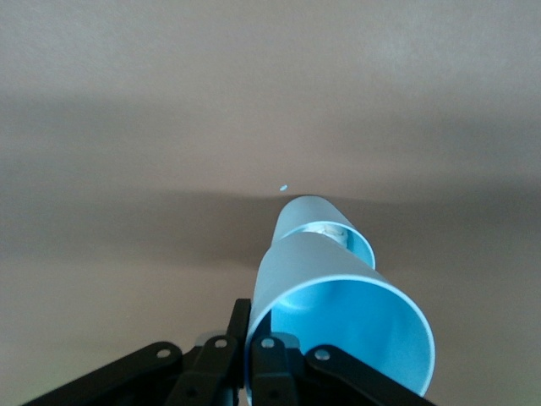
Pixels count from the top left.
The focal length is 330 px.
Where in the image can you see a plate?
Not in frame

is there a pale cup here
Yes

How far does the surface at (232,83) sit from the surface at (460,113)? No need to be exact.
19 cm

